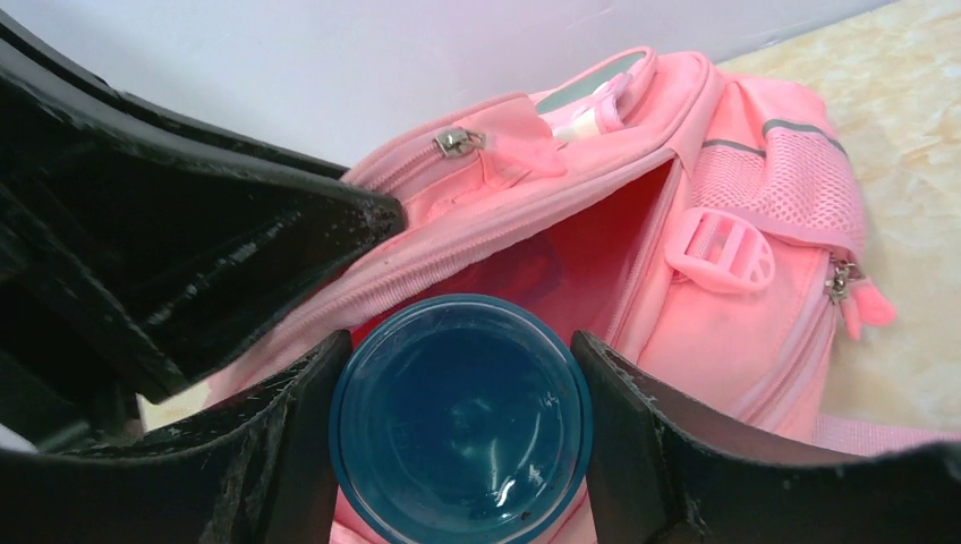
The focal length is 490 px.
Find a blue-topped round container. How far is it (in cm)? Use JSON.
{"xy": [461, 427], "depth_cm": 11.7}
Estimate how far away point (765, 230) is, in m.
0.218
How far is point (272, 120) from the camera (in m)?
0.613
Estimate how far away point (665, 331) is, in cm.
20.6
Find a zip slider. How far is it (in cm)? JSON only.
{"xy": [852, 291], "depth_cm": 22.6}
